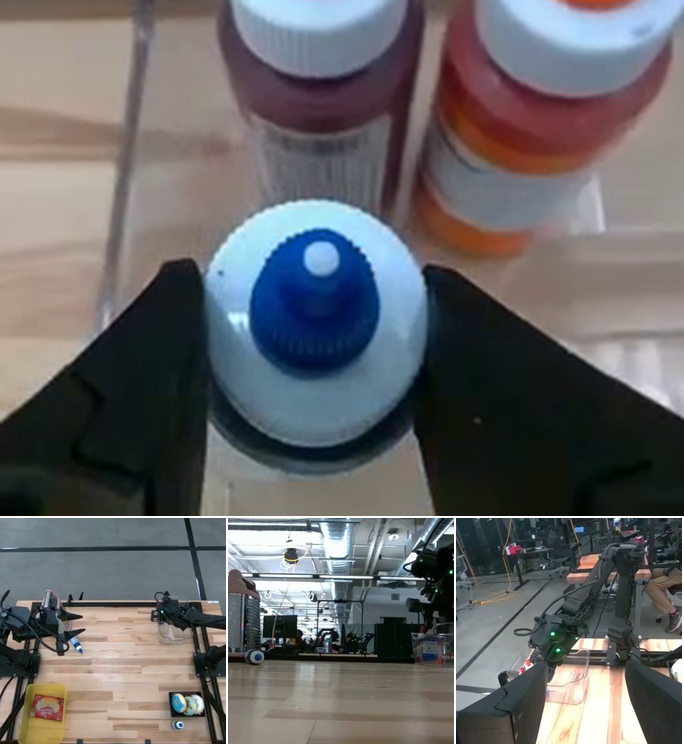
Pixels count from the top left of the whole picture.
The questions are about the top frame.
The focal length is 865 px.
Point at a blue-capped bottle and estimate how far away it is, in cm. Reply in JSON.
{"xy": [309, 320], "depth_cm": 8.9}
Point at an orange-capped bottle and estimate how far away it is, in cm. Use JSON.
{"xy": [560, 43], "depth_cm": 11.7}
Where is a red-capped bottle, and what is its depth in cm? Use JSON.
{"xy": [319, 23], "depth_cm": 12.2}
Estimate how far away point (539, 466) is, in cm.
6.6
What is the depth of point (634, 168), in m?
0.21
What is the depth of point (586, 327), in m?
0.20
